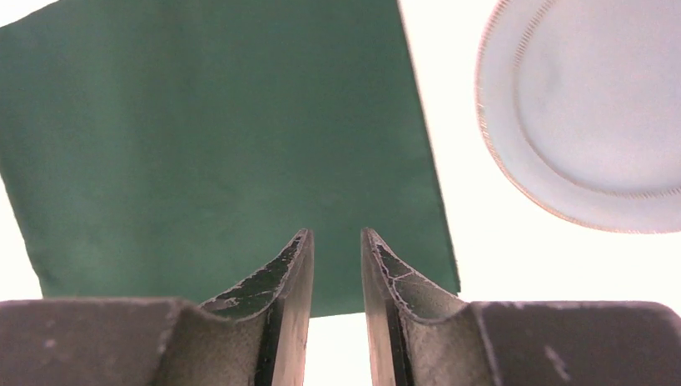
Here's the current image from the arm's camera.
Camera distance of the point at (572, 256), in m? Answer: 0.283 m.
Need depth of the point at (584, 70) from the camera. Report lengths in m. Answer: 0.262 m.
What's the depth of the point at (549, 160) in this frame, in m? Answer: 0.276 m.
